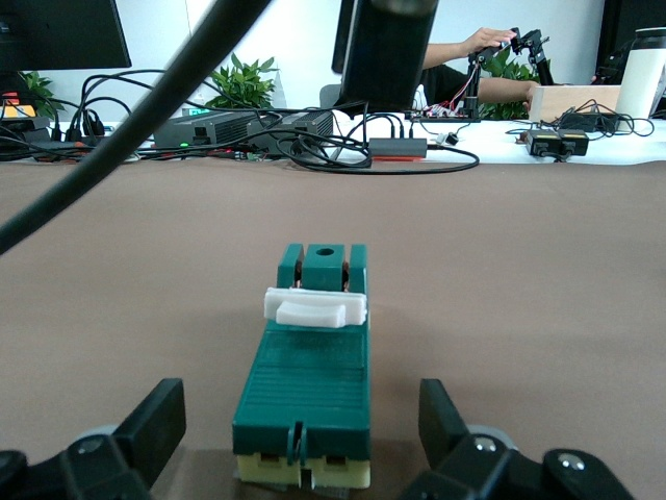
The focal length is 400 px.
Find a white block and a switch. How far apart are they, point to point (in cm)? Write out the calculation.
White block: at (314, 305), depth ≈ 15.0 cm
Switch: at (310, 364), depth ≈ 14.8 cm
Offset in the image plane ≈ 2.1 cm
Depth offset = 15.0 - 14.8 = 0.2 cm
Distance = √(offset in the image plane² + depth offset²) = √(2.1² + 0.2²) = 2.1 cm
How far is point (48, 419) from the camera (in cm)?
16.5
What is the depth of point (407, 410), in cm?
16.6
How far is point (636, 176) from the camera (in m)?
0.511
